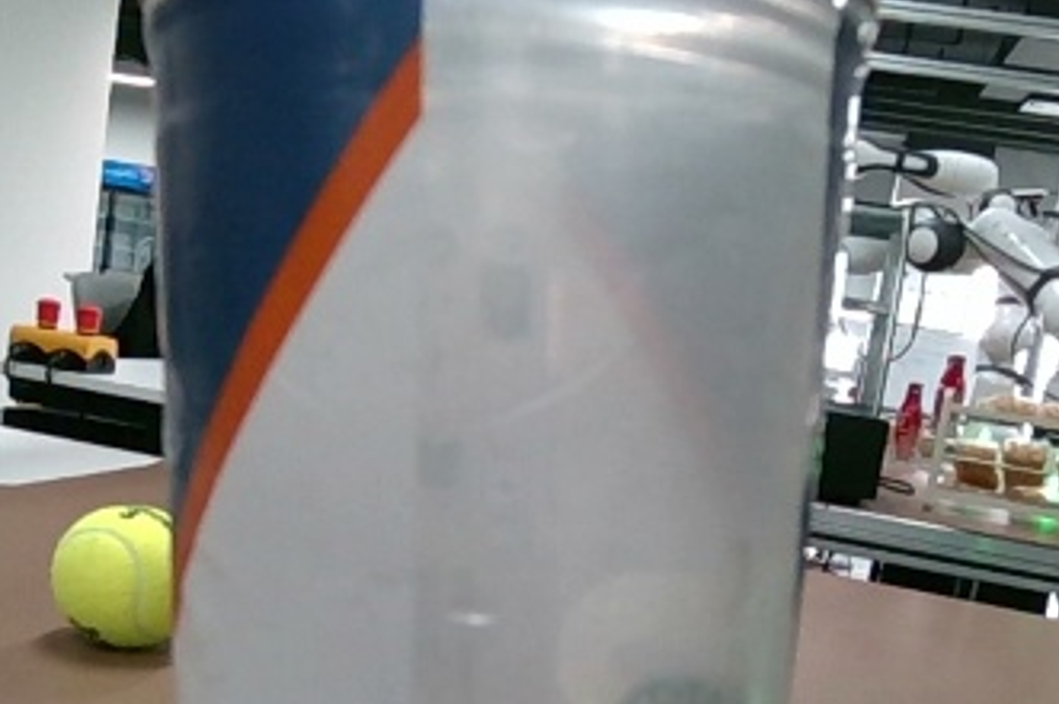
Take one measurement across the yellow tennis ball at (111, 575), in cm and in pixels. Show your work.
True size ≈ 6.3 cm
Endpoints: (111, 507), (111, 644)
Size in pixels = 644 - 507 = 137 px
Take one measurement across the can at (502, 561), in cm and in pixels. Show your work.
True size ≈ 5.4 cm
Endpoints: (177, 561), (798, 561)
Size in pixels = 798 - 177 = 621 px
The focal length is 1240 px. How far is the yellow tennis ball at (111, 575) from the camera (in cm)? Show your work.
Distance = focal length · true size / size in pixels = 1240 · 6.3 / 137 = 57.0 cm
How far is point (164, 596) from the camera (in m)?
0.560
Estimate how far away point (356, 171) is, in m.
0.094
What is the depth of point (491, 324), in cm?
9.4
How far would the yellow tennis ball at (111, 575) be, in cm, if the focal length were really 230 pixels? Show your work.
Distance = focal length · true size / size in pixels = 230 · 6.3 / 137 = 10.6 cm
